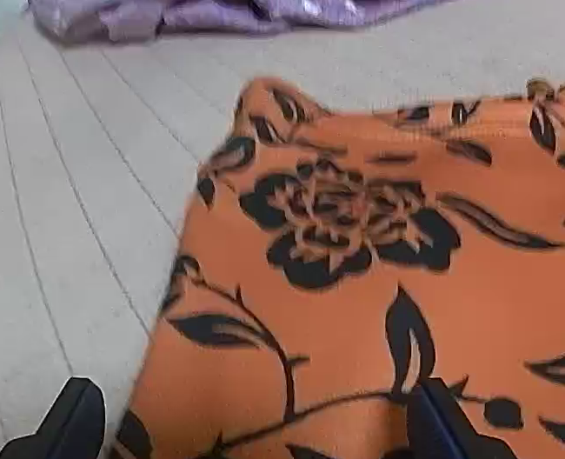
1. Estimate depth: the orange garment near (559, 346). In inches, please. Round it.
6 inches
2. How far into the scene is pixel (544, 405), counting from the camera? In inches, please. Round it.
5 inches
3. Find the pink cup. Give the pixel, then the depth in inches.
No pink cup in view, so I can't say.
